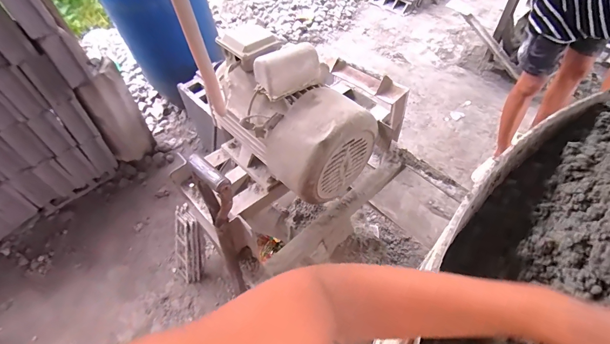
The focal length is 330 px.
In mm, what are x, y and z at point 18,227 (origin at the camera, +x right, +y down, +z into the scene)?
(-1414, 276, 1624)

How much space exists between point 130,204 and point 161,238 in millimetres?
293

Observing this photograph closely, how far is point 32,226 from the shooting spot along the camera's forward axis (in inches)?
65.00

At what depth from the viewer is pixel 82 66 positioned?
1335 mm

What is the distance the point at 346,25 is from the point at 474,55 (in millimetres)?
1004

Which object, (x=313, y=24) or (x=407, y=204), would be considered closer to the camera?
(x=407, y=204)

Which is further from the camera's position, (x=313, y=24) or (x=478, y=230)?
(x=313, y=24)

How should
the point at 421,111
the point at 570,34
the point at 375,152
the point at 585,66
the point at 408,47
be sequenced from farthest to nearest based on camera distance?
the point at 408,47 → the point at 421,111 → the point at 585,66 → the point at 570,34 → the point at 375,152

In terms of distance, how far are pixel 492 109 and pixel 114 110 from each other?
214.2cm

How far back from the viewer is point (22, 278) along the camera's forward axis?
4.933 ft

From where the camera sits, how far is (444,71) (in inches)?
90.39

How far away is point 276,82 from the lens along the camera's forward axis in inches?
27.48

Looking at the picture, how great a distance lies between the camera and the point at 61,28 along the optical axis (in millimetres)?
1201

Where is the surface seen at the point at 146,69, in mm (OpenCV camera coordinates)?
(-990, -637, 2047)

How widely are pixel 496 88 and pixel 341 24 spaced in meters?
1.279

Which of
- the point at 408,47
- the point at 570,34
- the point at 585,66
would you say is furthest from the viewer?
the point at 408,47

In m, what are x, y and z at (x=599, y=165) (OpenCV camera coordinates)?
(0.414, -0.009, 0.462)

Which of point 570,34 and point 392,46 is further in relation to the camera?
point 392,46

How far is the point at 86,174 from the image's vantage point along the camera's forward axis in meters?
1.613

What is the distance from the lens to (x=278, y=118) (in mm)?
712

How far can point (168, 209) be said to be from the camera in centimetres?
168.0

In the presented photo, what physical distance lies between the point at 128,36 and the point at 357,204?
5.292 ft

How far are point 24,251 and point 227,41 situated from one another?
160.6cm
